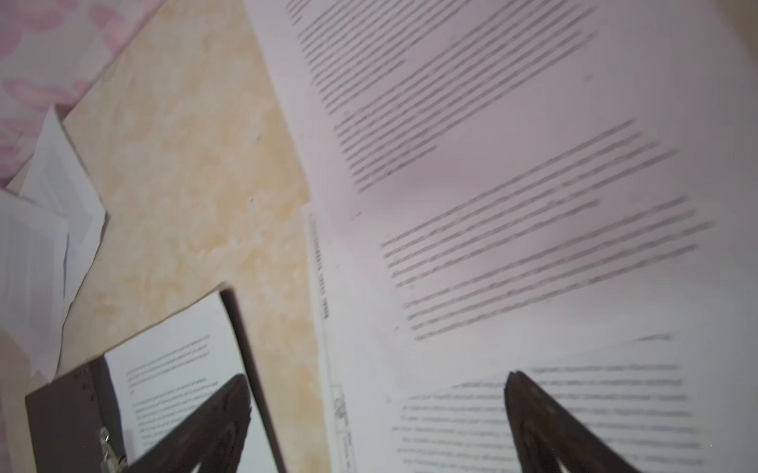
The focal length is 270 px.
**Does the drawing sheet at pixel (x=659, y=393) sit on the left-hand side of the gripper in this picture?
(A) No
(B) Yes**
A

**How far does the hand need to go straight ahead to be even with the drawing sheet at pixel (x=659, y=393)?
(A) 5.9 centimetres
(B) 11.1 centimetres
(C) 1.6 centimetres
(D) 3.1 centimetres**
C

**I'd like to know the vertical offset, gripper frame, from my fingers' line to the drawing sheet at pixel (x=659, y=393).
(A) up: 2.8 centimetres
(B) down: 2.8 centimetres**
B

